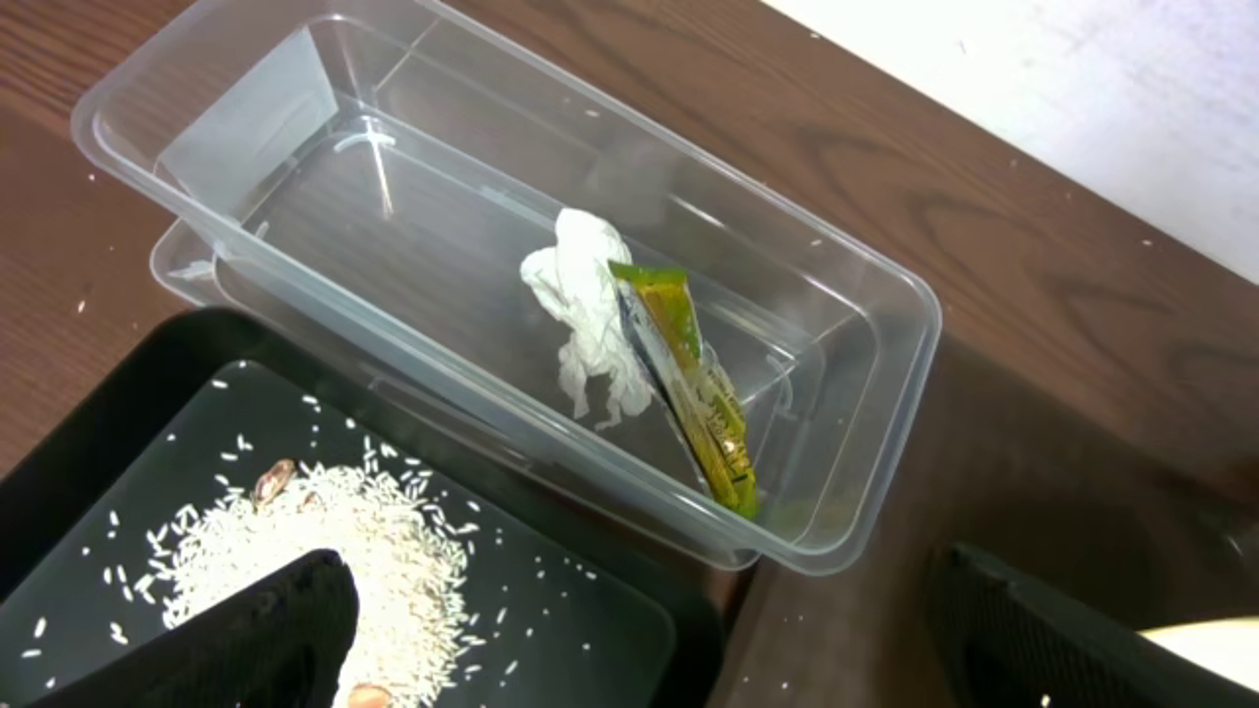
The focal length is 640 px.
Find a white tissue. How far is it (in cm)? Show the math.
Pixel: (565, 274)
Endpoints: (559, 220), (629, 416)
Size in pixels = sqrt((629 - 559)^2 + (416 - 220)^2) = 208 px
Physical size: about 10.3 cm
Depth = focal length * physical size / size in pixels = 640 * 10.3 / 208 = 31.7 cm
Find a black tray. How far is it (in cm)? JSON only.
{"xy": [618, 648], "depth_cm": 29.1}
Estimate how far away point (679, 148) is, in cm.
27.1
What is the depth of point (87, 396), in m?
0.259
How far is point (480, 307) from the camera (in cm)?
33.6
